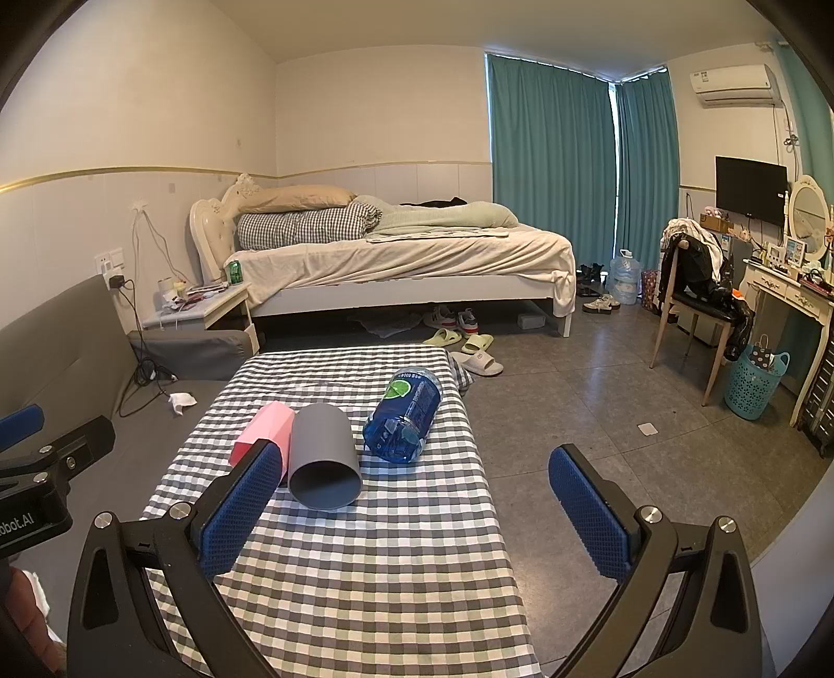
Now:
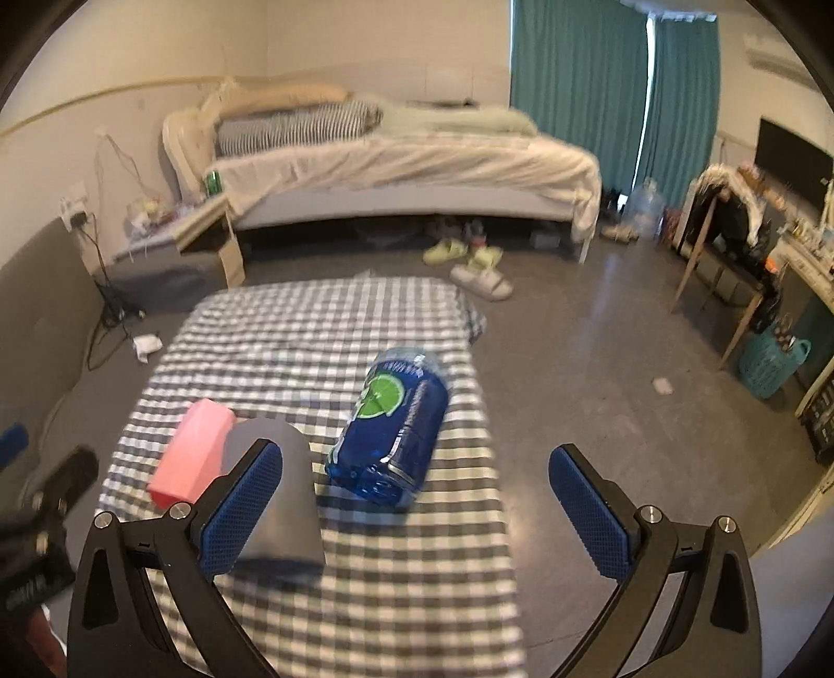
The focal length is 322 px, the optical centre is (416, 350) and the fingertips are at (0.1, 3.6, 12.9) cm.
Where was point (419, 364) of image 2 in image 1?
[420, 374]
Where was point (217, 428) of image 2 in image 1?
[285, 419]
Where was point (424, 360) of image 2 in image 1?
[423, 373]
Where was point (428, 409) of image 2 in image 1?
[427, 395]
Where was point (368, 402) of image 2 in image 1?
[389, 392]
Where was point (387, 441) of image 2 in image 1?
[401, 411]
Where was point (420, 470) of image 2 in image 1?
[423, 428]
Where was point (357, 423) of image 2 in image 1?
[383, 402]
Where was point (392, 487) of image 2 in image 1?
[405, 443]
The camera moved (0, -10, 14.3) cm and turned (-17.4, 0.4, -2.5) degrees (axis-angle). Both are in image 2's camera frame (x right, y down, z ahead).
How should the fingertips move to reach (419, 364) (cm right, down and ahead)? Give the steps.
Same point in image 1: (420, 374)
Lens distortion: small
With the camera's turn undone = (420, 374) rotated by (17.4, -0.4, 2.5) degrees = (419, 275)
Parallax in y = 275 − 364 = -89 px
Pixels from centre = 275 − 350 = -75 px
Depth = (focal length × move down − pixels from centre × move ahead) ÷ parallax = (322 × (-10) − (-75) × 14.3) ÷ (-89) = (-3220 − (-1072.5)) ÷ (-89) = -2147.5 ÷ (-89) = 24.1 cm
Right of the camera = (x − centre x) × depth ÷ focal length = (419 − 416) × 24.1 ÷ 322 = 0.2 cm
Down from the camera = (y − centre y) × depth ÷ focal length = (364 − 350) × 24.1 ÷ 322 = 1.0 cm
Offset = (right, down, depth) − fingertips = (0.2, 1.0, 24.1) − (0.1, 3.6, 12.9) = (0.1, -2.6, 11.2) cm
Would closing now pinch that exact spot? no
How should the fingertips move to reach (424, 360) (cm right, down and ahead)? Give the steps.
Same point in image 1: (423, 373)
Lens distortion: small
With the camera's turn undone = (423, 373) rotated by (17.4, -0.4, 2.5) degrees = (422, 274)
Parallax in y = 274 − 360 = -86 px
Pixels from centre = 274 − 350 = -76 px
Depth = (focal length × move down − pixels from centre × move ahead) ÷ parallax = (322 × (-10) − (-76) × 14.3) ÷ (-86) = (-3220 − (-1086.8)) ÷ (-86) = -2133.2 ÷ (-86) = 24.8 cm
Right of the camera = (x − centre x) × depth ÷ focal length = (424 − 416) × 24.8 ÷ 322 = 0.6 cm
Down from the camera = (y − centre y) × depth ÷ focal length = (360 − 350) × 24.8 ÷ 322 = 0.8 cm
Offset = (right, down, depth) − fingertips = (0.6, 0.8, 24.8) − (0.1, 3.6, 12.9) = (0.5, -2.8, 11.9) cm
Would closing now pinch that exact spot? no
